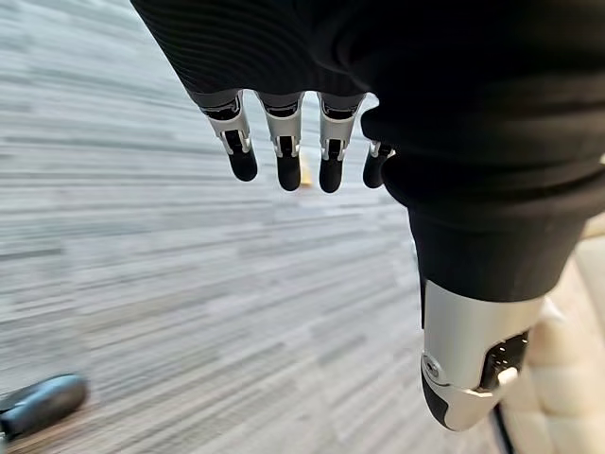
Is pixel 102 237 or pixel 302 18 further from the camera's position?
pixel 102 237

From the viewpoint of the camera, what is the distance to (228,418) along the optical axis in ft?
1.999

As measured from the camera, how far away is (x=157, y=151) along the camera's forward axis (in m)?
0.643

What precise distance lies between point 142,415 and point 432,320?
0.625 meters

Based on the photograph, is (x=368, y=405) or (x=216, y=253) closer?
(x=216, y=253)

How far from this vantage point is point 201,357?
1.982ft

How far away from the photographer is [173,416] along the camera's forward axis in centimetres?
54.9

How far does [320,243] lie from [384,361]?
1.441 ft

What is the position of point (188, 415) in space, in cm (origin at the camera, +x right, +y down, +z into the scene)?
(-23.2, 32.8, 56.5)

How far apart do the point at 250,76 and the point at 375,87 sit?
43 millimetres

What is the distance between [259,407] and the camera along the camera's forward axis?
25.88 inches

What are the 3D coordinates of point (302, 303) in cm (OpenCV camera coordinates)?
(-1.9, 16.1, 80.3)

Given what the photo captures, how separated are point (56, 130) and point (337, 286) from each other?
73.8 cm

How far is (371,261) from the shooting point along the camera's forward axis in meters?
1.029

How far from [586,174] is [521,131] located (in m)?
0.013

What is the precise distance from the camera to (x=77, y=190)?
1.767 ft

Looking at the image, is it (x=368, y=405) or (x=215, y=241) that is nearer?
(x=215, y=241)

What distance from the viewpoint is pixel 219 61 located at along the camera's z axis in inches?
3.00

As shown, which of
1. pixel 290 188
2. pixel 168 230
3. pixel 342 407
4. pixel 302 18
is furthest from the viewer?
pixel 342 407

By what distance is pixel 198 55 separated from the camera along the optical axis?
7.5 centimetres

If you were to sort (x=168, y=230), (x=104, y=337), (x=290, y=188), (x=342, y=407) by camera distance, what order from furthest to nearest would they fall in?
(x=342, y=407) > (x=168, y=230) > (x=104, y=337) > (x=290, y=188)

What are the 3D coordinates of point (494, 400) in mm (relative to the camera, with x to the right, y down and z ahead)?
(44, 38, 71)

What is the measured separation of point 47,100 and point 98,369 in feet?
1.629
